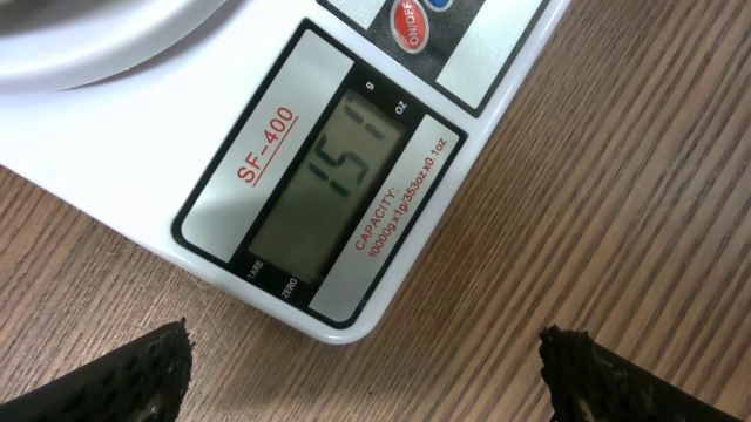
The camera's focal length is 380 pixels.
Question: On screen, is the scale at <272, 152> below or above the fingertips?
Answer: above

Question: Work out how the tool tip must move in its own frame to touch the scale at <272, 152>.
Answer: left 2.7 cm; up 4.2 cm; forward 2.7 cm

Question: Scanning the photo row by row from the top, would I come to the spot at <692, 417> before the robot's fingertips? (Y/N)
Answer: N

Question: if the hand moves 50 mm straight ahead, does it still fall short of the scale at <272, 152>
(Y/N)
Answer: N

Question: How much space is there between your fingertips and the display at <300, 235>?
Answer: 3.5 cm

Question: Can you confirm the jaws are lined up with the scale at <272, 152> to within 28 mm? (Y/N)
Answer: N

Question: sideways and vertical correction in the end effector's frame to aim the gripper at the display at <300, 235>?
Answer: left 2.0 cm; up 2.1 cm

